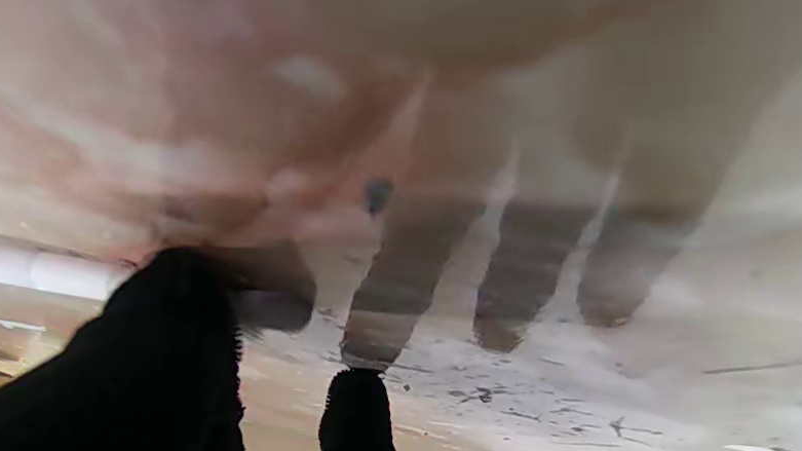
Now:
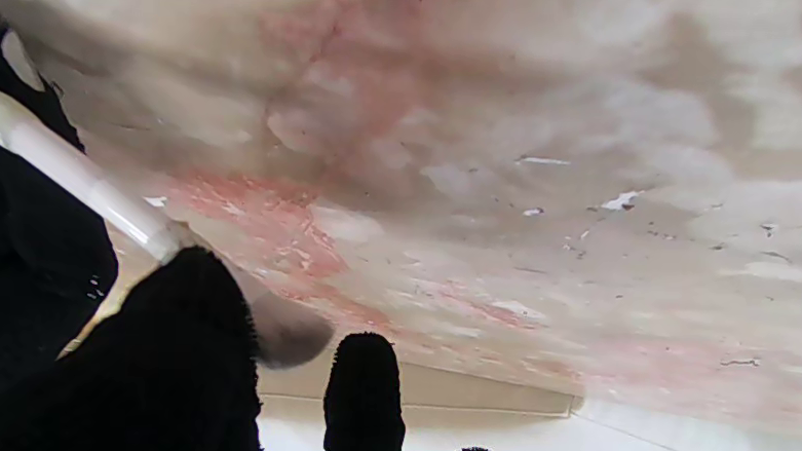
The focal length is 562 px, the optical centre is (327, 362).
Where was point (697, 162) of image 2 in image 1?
[543, 387]
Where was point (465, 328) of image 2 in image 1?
hidden
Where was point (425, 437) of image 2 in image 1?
out of view
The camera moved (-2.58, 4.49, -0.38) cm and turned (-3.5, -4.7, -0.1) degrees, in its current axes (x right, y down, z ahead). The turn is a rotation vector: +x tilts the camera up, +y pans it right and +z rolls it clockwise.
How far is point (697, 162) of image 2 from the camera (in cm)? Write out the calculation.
In image 1: (543, 387)
Lens distortion: small
Corrected for the turn = (543, 387) rotated by (3.5, 4.7, 0.1) degrees = (598, 353)
Disparity in y = 353 - 162 = 191 px
Pixels from centre = 353 - 362 = -9 px
Depth = (focal length * move down - pixels from centre * move ahead) / disparity = (562 * 4.49 - (-9) * (-0.38)) / 191 = (2523.38 - 3.42) / 191 = 2519.96 / 191 = 13.2 cm
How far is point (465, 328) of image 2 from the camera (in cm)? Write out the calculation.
In image 1: hidden, so can't triangulate
Depth by eye: about 36.3 cm
